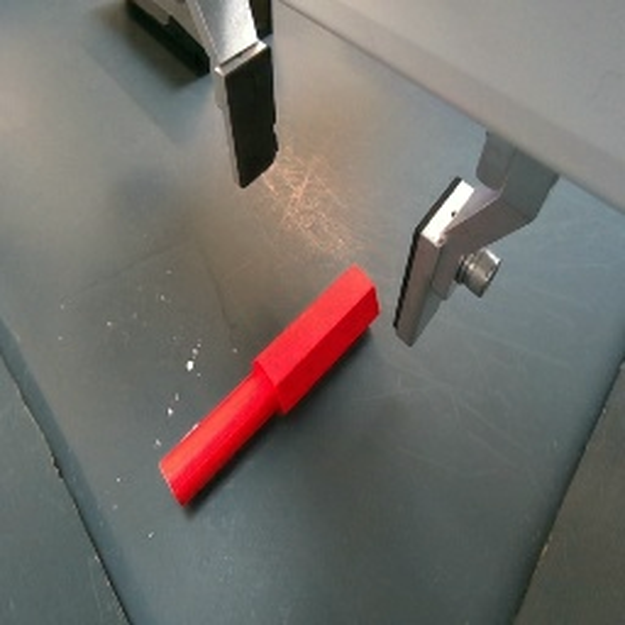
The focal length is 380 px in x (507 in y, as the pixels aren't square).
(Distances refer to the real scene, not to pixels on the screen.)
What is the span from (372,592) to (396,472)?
0.111ft

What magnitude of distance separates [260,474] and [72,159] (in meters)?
0.188

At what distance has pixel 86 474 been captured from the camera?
149 millimetres

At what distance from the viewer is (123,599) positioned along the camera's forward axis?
131 mm

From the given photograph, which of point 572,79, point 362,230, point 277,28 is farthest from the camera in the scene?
point 277,28

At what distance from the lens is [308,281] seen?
0.622 feet

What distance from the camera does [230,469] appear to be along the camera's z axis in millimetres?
150

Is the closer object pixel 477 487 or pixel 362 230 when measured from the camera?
pixel 477 487

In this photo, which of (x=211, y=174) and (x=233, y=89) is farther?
(x=211, y=174)

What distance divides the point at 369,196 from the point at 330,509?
130mm

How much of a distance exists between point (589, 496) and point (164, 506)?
6.09 inches

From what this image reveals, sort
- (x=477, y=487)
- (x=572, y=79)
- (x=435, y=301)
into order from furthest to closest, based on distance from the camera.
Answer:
1. (x=477, y=487)
2. (x=435, y=301)
3. (x=572, y=79)

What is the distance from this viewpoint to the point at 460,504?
0.144m

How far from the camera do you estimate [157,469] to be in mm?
150

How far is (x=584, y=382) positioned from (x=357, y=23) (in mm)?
158

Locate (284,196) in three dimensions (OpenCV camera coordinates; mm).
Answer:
(-12, -49, 215)

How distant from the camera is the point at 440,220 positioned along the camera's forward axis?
0.110 metres

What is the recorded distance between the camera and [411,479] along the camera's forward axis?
0.148 metres

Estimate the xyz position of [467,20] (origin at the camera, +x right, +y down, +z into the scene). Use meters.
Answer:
(0.027, -0.036, 0.063)

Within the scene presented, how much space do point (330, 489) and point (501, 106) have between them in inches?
4.56

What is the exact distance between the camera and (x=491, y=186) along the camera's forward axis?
3.69 inches

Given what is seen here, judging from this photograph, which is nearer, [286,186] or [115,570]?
[115,570]

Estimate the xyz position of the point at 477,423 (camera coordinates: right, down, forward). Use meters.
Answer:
(0.072, 0.035, 0.158)
